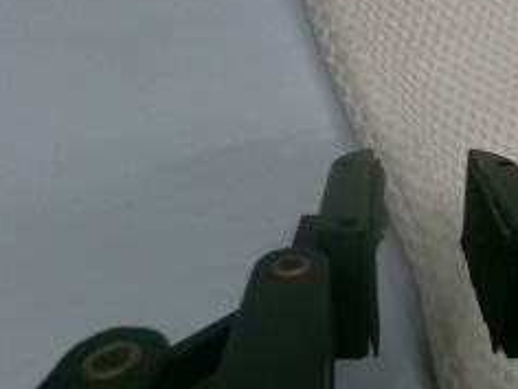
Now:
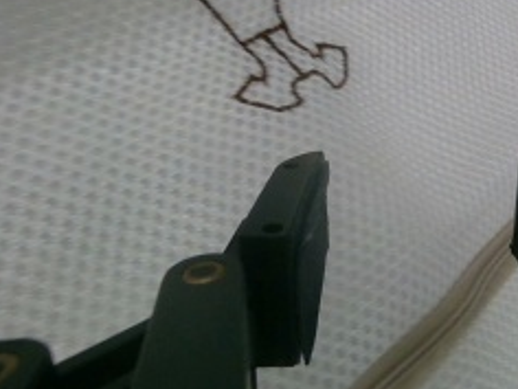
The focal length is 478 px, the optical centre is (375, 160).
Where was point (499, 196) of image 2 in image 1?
out of view
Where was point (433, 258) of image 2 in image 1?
out of view
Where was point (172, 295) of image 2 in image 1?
on the gripper
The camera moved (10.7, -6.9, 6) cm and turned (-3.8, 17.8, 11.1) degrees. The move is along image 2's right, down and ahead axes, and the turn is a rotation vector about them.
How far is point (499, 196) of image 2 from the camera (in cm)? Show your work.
Same point in image 1: out of view, so can't triangulate
Estimated depth: about 19.9 cm
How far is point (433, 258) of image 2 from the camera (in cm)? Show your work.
Same point in image 1: out of view, so can't triangulate
Estimated depth: about 17.5 cm
